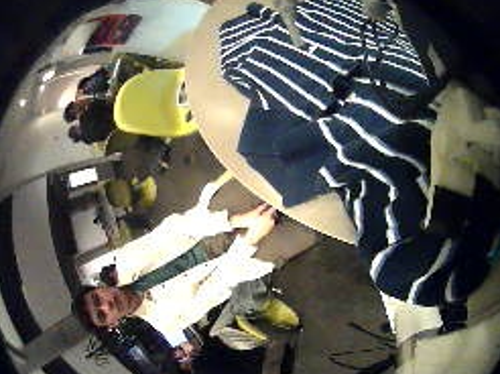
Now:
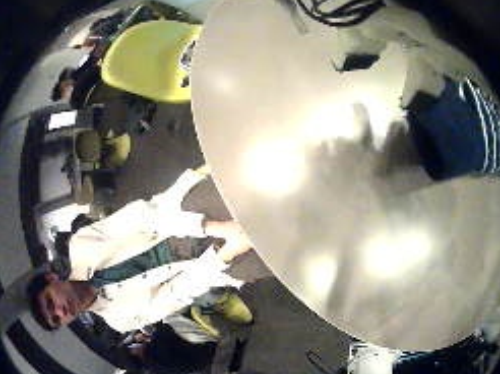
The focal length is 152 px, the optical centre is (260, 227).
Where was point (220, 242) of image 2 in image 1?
[245, 230]
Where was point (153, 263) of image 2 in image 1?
[191, 263]
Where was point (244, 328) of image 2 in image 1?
[293, 333]
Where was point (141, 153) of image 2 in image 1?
[166, 190]
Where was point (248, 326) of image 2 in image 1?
[297, 330]
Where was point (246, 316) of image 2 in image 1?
[293, 320]
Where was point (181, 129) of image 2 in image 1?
[197, 159]
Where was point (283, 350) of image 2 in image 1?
[336, 350]
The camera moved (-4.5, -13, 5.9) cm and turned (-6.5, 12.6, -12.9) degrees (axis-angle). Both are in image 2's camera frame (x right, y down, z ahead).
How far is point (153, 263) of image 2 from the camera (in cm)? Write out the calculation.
In image 1: (191, 263)
Lens distortion: too large to triangulate
Depth ~ 48.9 cm
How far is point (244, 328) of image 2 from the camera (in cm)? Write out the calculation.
In image 1: (293, 333)
Lens distortion: too large to triangulate
Depth ~ 147.8 cm
